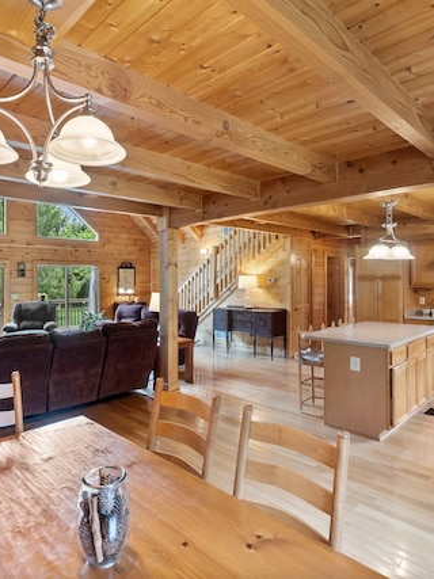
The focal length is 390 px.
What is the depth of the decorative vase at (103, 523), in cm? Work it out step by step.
Endpoints: (102, 466), (105, 568)
Actual size ≈ 25.8 cm
Size in pixels = √((105 - 102)² + (568 - 466)²) = 102 px
Distance from the camera = focal length × actual size / size in pixels = 390 × 25.8 / 102 = 98.6 cm
